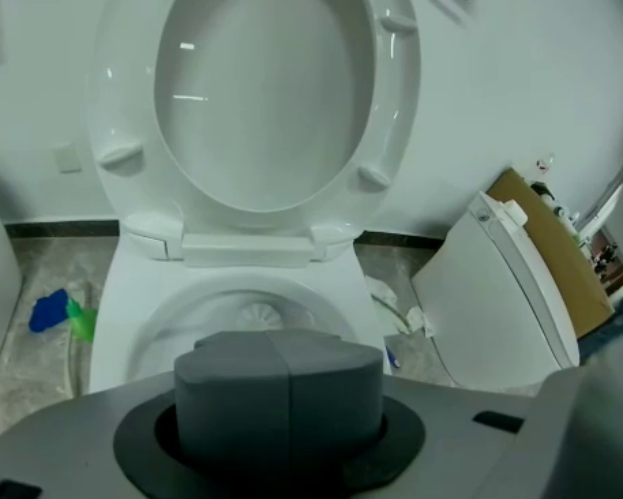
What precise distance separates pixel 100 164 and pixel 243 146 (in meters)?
0.16

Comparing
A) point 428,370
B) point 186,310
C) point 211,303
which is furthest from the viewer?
point 428,370

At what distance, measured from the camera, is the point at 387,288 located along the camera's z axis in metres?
0.86

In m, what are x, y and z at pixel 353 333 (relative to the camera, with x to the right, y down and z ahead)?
(0.060, 0.112, 0.270)

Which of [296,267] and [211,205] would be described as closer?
[211,205]

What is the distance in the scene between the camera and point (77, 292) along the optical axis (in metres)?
0.40

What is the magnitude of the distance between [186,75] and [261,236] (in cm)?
20.7

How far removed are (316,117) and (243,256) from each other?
20.1cm

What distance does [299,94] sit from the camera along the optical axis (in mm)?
217

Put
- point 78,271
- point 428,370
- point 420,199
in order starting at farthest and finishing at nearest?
point 420,199, point 428,370, point 78,271

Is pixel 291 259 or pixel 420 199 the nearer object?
pixel 291 259

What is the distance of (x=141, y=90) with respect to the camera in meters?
0.12

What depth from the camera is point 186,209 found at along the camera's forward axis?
0.21 metres

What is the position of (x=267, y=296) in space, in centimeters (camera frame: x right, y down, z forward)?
(-7.5, 8.3, 34.8)

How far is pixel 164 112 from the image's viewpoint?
0.14m

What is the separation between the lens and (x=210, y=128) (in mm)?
198

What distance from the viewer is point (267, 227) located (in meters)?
0.25

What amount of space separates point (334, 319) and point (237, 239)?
0.17 meters

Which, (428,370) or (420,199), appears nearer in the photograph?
(428,370)

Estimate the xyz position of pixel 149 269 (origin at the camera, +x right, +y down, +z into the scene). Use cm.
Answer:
(-20.7, 2.4, 21.3)

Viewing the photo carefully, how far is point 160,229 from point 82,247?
730 mm

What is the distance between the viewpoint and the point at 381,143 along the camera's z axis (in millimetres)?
235

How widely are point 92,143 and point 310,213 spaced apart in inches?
10.16
